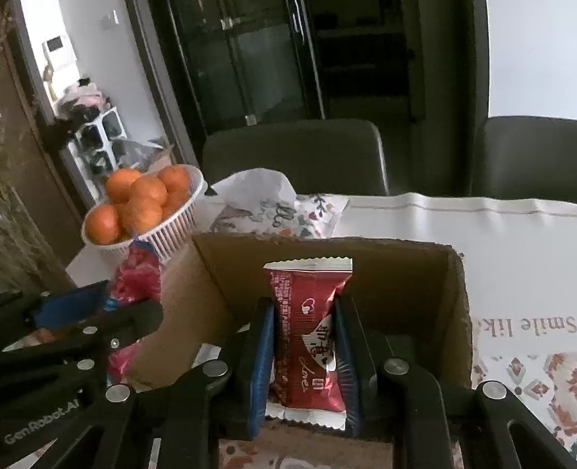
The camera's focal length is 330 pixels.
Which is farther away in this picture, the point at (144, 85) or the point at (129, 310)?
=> The point at (144, 85)
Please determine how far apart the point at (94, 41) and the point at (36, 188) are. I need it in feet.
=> Around 3.0 ft
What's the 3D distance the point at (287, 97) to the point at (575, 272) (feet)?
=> Around 4.5 ft
